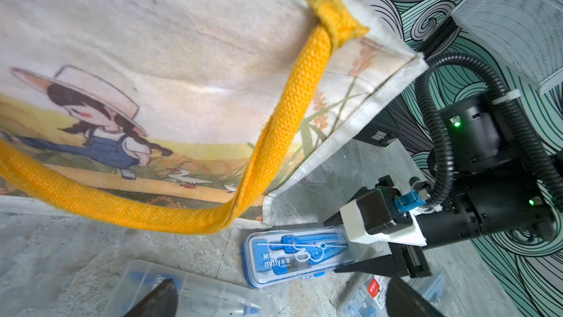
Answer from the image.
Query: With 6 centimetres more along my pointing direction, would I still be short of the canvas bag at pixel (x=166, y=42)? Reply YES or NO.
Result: NO
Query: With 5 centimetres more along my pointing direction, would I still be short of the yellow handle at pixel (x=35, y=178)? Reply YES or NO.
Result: NO
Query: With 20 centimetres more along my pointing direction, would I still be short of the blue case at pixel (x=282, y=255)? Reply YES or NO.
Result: NO
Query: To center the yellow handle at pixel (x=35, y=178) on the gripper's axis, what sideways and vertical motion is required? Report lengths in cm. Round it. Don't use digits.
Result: left twelve centimetres; up three centimetres
